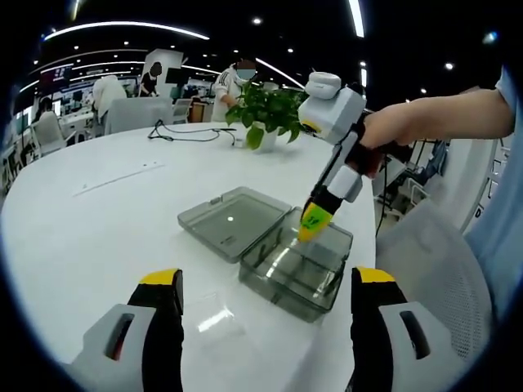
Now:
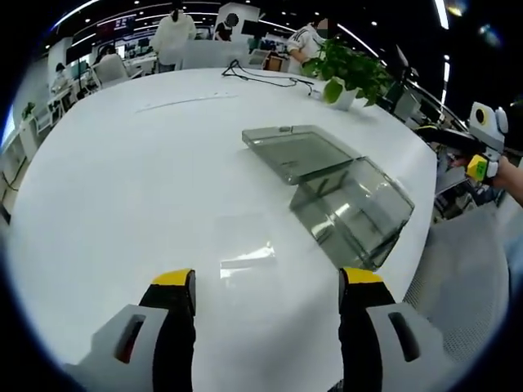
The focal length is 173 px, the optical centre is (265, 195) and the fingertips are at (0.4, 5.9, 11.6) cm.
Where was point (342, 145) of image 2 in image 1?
[272, 201]
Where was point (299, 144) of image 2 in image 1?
[232, 211]
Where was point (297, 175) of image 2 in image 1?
[236, 256]
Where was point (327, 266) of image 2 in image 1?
[287, 319]
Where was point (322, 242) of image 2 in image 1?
[277, 301]
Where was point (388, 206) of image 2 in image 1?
[329, 242]
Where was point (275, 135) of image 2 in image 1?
[208, 210]
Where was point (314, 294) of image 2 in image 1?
[283, 345]
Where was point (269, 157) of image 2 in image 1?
[206, 238]
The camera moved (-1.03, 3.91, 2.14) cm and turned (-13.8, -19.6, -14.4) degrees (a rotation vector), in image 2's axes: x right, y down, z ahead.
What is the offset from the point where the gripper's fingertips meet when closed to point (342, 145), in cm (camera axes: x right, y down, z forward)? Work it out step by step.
Same point in image 1: (272, 201)
Lens distortion: too large to triangulate
Depth by eye ≈ 27.4 cm
Right of the camera ≈ 13.6 cm
Down from the camera ≈ -8.7 cm
Offset = (right, down, depth) - fingertips = (13.6, -8.7, 27.4) - (0.4, 5.9, 11.6) = (13.2, -14.6, 15.8) cm
Would closing now pinch that exact spot? no
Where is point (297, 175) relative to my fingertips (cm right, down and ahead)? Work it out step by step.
Same point in image 1: (236, 256)
Lens distortion: small
With the camera's turn undone = (236, 256) rotated by (13.8, 19.6, 14.4) degrees = (287, 211)
Parallax in y = 211 - 175 = 36 px
Pixels from centre = 211 - 195 = 16 px
Depth = (focal length * move down - pixels from centre * move ahead) / parallax = (173 * 3.91 - 16 * 2.14) / 36 = (676.43 - 34.24) / 36 = 642.19 / 36 = 17.8 cm
Right of the camera = (x - centre x) * depth / focal length = (297 - 265) * 17.8 / 173 = 3.3 cm
Down from the camera = (y - centre y) * depth / focal length = (175 - 195) * 17.8 / 173 = -2.1 cm
Offset = (right, down, depth) - fingertips = (3.3, -2.1, 17.8) - (0.4, 5.9, 11.6) = (2.9, -8.0, 6.2) cm
Would closing now pinch that exact spot? no
